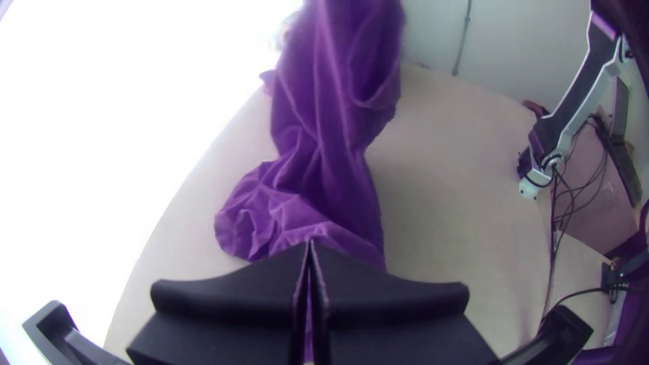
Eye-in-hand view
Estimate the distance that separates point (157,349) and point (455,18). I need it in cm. Around 127.5 cm
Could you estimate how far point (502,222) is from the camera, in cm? Around 29.5 cm
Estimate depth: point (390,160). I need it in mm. Around 394 mm
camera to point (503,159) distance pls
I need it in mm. Around 350 mm
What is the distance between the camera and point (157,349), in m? Around 0.028 m
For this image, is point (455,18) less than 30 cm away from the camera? No
